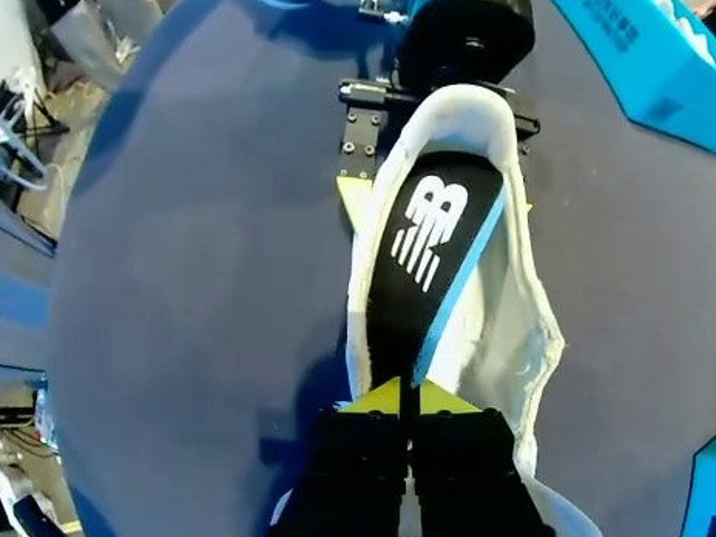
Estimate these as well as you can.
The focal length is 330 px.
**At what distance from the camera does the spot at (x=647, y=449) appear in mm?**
approximately 166mm

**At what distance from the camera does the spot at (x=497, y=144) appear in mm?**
approximately 119mm

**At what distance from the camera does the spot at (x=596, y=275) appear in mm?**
approximately 212mm

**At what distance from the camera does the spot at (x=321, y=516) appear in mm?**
approximately 58mm

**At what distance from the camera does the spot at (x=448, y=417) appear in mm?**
approximately 85mm

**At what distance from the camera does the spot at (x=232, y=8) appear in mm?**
approximately 315mm

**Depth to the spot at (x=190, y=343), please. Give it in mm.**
approximately 204mm

